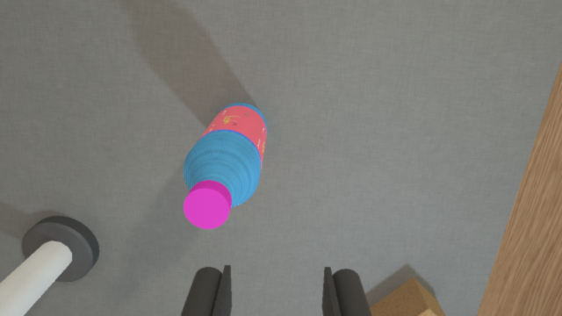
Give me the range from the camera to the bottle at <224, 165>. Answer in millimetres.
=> 261 millimetres
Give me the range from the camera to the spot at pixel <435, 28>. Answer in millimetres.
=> 378 millimetres
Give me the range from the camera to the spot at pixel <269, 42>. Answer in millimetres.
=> 384 millimetres
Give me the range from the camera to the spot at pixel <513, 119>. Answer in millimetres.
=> 410 millimetres
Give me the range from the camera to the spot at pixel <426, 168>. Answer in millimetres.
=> 432 millimetres
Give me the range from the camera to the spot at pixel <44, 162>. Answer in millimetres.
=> 435 millimetres
